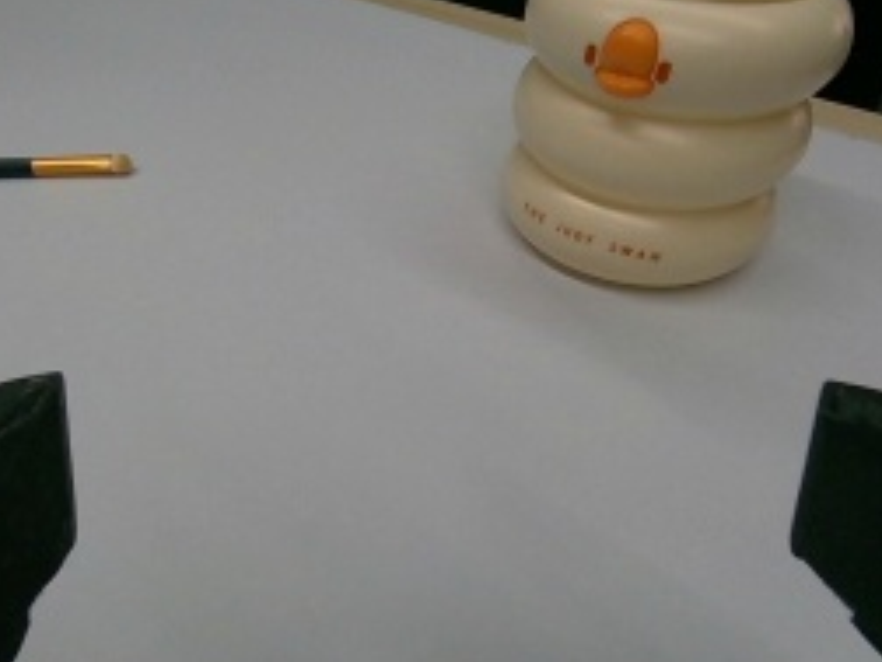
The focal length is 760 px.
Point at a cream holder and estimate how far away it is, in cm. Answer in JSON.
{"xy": [649, 162], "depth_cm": 24.2}
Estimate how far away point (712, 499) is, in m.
0.207
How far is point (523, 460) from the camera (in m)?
0.217
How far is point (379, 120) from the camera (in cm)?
38.3
